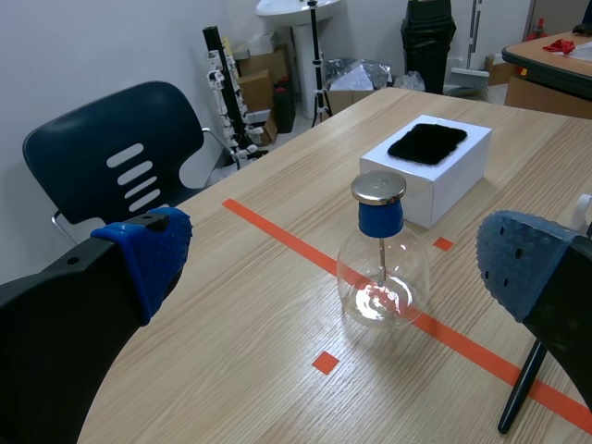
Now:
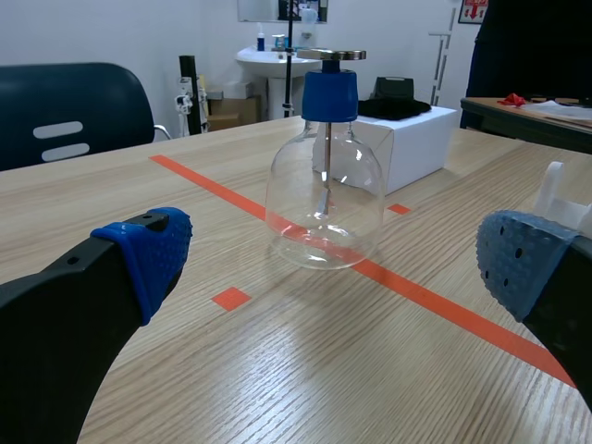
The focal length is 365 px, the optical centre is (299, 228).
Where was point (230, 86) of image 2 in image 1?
[255, 42]
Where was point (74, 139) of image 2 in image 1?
[139, 159]
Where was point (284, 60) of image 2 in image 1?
[306, 7]
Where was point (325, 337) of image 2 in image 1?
[396, 392]
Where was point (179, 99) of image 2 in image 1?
[211, 75]
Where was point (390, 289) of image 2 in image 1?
[440, 342]
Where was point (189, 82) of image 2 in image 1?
[217, 56]
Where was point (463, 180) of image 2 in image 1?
[502, 193]
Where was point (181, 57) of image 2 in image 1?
[205, 31]
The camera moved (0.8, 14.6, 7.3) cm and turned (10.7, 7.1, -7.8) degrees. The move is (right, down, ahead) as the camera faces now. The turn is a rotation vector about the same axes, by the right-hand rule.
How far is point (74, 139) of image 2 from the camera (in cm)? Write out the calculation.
Same point in image 1: (139, 159)
Lens distortion: small
With the camera's turn undone = (139, 159) rotated by (-10.7, -7.1, 7.8) degrees = (93, 201)
Disparity in y = 201 - 139 = 62 px
Pixels from centre = 201 - 228 = -27 px
Depth = (focal length * move down - pixels from centre * move ahead) / disparity = (365 * 14.6 - (-27) * 7.3) / 62 = (5329 - (-197.1)) / 62 = 5526.1 / 62 = 89.1 cm
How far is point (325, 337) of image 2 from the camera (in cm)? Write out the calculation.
Same point in image 1: (396, 392)
Lens distortion: small
With the camera's turn undone = (396, 392) rotated by (-10.7, -7.1, 7.8) degrees = (327, 488)
Disparity in y = 488 - 337 = 151 px
Pixels from centre = 488 - 228 = 260 px
Depth = (focal length * move down - pixels from centre * move ahead) / disparity = (365 * 14.6 - 260 * 7.3) / 151 = (5329 - 1898) / 151 = 3431 / 151 = 22.7 cm
